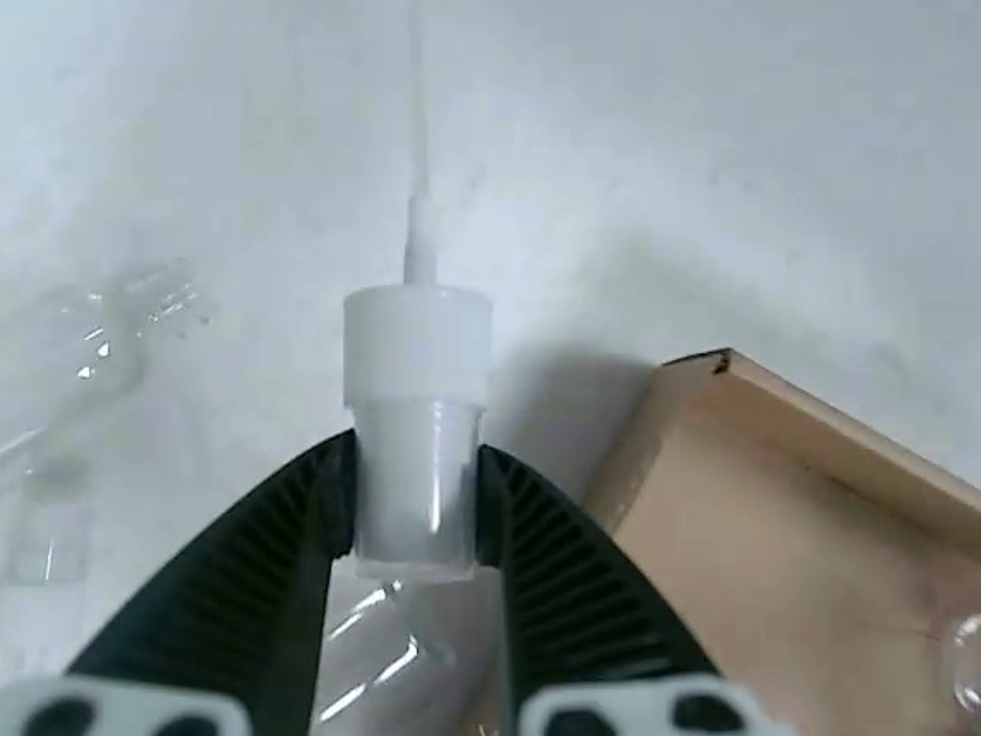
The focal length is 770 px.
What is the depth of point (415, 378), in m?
0.135
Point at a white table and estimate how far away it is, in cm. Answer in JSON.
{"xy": [741, 127], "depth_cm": 22.8}
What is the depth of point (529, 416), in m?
0.224
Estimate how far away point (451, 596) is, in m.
0.221
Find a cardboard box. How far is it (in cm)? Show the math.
Position in the image: (776, 472)
Edges: (605, 461), (944, 652)
Span in the image = sqrt((944 - 605)**2 + (652 - 461)**2) = 389 px
True span ~ 11.2 cm
Distance from the camera = focal length * true span / span in the image = 770 * 11.2 / 389 = 22.2 cm
